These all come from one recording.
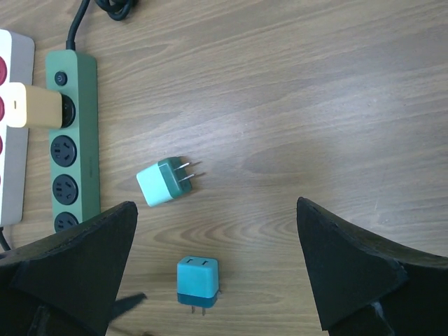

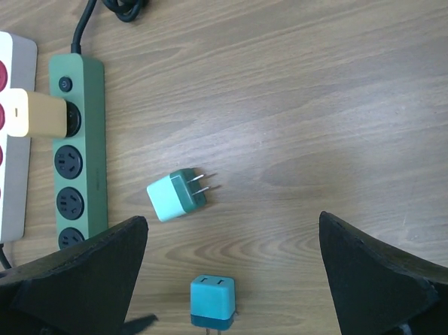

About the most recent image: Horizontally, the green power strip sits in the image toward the left.
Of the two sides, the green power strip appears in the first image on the left.
